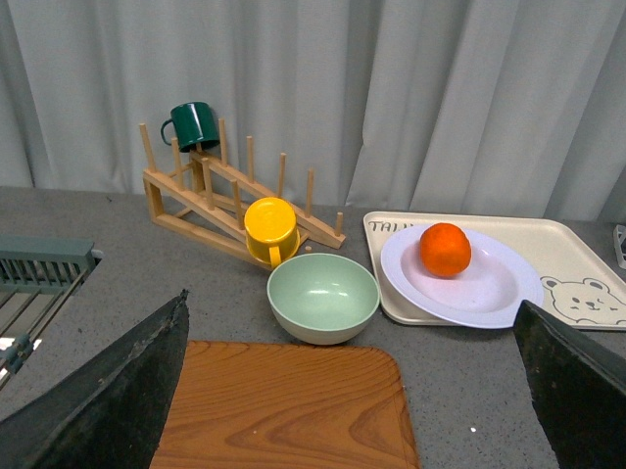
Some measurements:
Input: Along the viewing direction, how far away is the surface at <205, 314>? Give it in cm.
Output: 49.7
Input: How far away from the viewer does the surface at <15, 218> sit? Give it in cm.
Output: 66.4
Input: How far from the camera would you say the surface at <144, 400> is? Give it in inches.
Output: 3.0
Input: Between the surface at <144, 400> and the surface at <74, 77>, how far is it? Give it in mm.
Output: 732
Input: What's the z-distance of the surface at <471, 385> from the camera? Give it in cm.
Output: 42.9
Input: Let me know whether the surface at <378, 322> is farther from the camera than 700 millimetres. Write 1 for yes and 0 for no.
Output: 0
